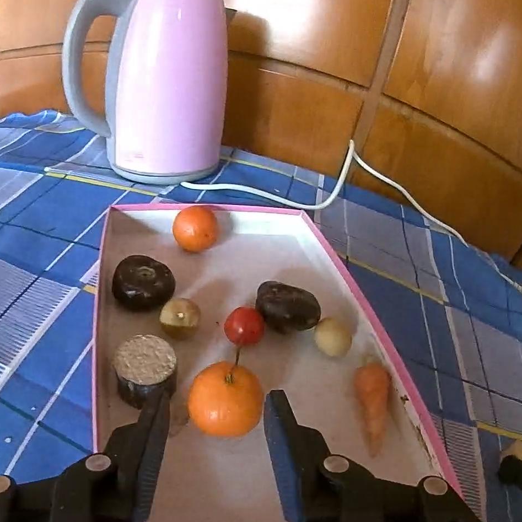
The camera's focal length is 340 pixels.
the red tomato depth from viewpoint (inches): 8.4
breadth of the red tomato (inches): 1.0
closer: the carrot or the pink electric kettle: carrot
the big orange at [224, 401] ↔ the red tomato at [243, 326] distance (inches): 2.5
